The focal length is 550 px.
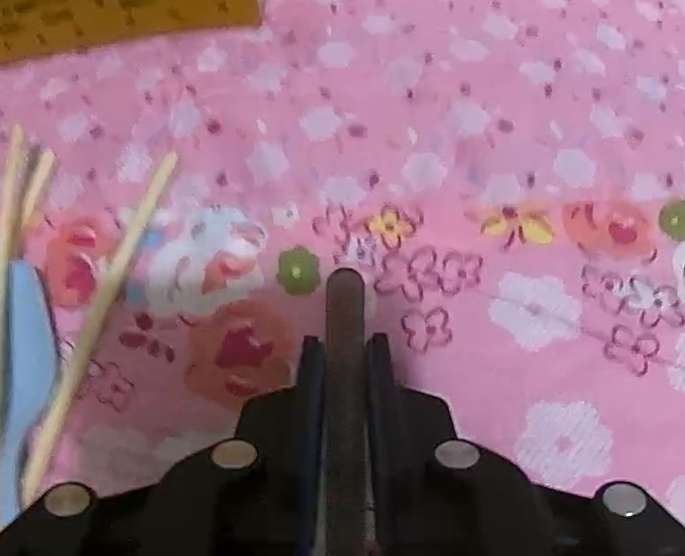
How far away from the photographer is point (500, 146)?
176mm

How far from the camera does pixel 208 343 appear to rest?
0.152 meters

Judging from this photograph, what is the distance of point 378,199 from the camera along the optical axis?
0.557ft

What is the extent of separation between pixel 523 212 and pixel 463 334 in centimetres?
4.6

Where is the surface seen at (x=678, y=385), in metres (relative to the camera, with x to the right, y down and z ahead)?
(0.095, 0.033, 0.132)

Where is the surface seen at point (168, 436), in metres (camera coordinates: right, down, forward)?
(-0.047, 0.044, 0.140)

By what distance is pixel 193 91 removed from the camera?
7.90 inches

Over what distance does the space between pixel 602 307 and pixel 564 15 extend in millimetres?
144

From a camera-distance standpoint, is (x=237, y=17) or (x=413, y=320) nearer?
(x=413, y=320)

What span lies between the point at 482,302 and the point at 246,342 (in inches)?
2.64

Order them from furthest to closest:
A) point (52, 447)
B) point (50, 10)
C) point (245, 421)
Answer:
point (50, 10) → point (52, 447) → point (245, 421)

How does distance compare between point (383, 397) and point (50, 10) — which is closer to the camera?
point (383, 397)

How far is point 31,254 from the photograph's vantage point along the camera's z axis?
171 mm

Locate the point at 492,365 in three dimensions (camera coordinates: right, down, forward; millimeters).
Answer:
(40, 24, 142)

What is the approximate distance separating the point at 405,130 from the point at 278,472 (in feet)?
0.440

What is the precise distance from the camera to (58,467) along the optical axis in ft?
0.448

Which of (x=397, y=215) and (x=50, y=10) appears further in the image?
(x=50, y=10)

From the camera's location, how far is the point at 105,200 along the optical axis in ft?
0.587

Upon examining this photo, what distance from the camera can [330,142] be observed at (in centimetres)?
18.3

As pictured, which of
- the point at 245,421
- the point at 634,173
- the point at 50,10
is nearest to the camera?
the point at 245,421

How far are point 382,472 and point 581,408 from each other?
0.079m

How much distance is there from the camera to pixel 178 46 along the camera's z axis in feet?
0.714

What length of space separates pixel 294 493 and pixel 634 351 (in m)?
0.110
